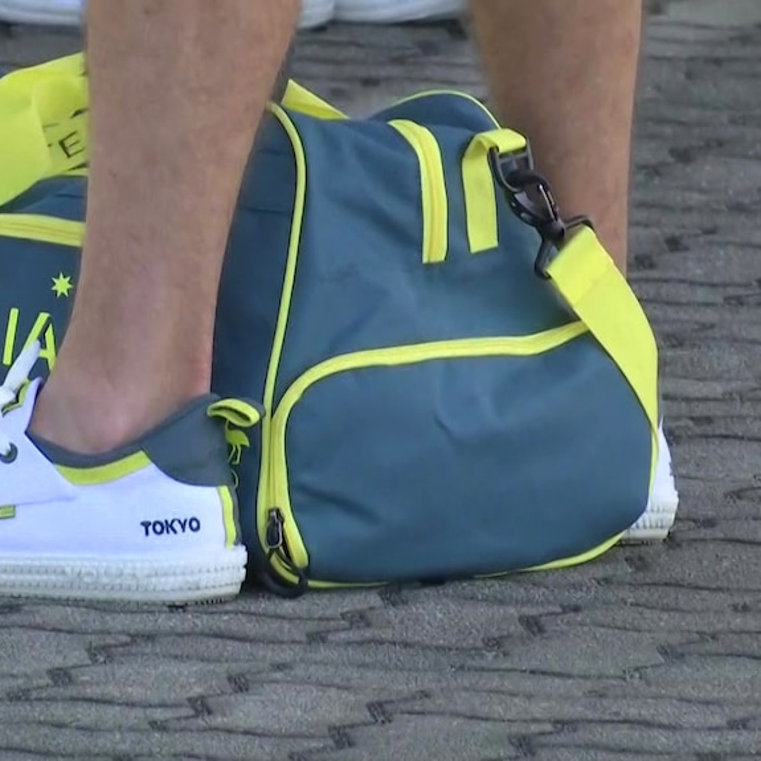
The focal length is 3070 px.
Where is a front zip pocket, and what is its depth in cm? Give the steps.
Position in the image: (449, 461)
Edges: (261, 498), (642, 424)
Apparent span = sqrt((642 - 261)**2 + (498 - 424)**2) = 388 px
Actual span ~ 22.2 cm
Distance = focal length * actual span / apparent span = 3070 * 22.2 / 388 = 175.7 cm
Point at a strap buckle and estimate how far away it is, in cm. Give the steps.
Position in the image: (534, 204)
Edges: (496, 148), (557, 253)
Apparent span = sqrt((557 - 496)**2 + (253 - 148)**2) = 121 px
Actual span ~ 7.1 cm
Distance = focal length * actual span / apparent span = 3070 * 7.1 / 121 = 180.1 cm
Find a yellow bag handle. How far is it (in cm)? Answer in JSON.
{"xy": [37, 133], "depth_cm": 184.0}
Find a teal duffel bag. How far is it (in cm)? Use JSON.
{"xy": [314, 318], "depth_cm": 174.2}
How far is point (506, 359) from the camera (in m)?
1.776
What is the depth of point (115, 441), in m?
1.729
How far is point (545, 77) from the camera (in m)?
1.831
